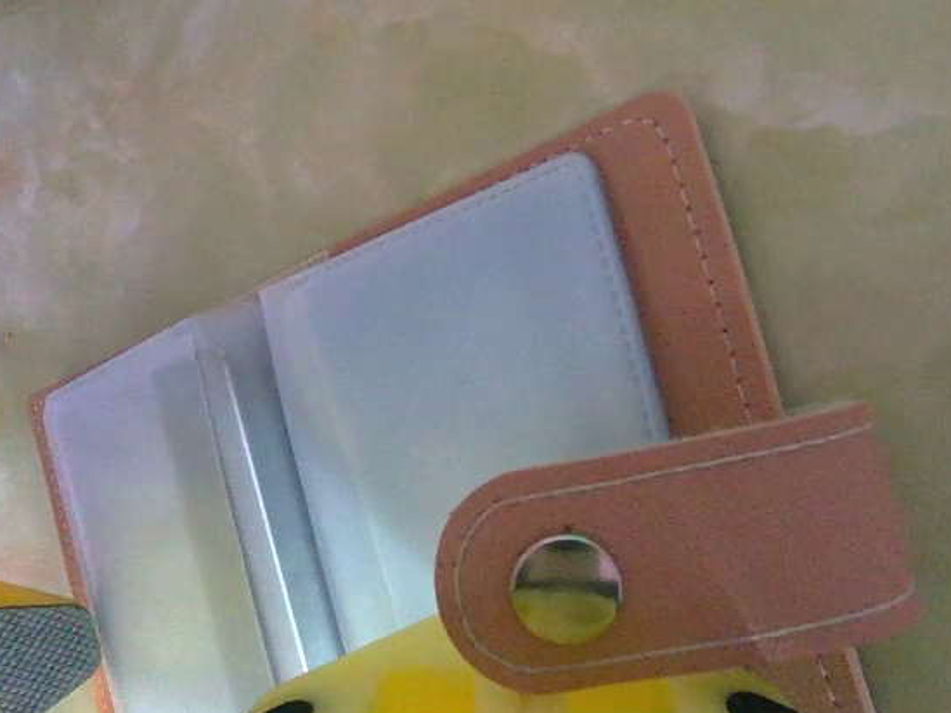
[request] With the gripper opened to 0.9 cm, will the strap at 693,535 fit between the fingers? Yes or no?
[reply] no
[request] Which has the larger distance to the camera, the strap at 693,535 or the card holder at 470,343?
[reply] the card holder
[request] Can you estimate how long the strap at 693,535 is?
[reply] 4.0 cm
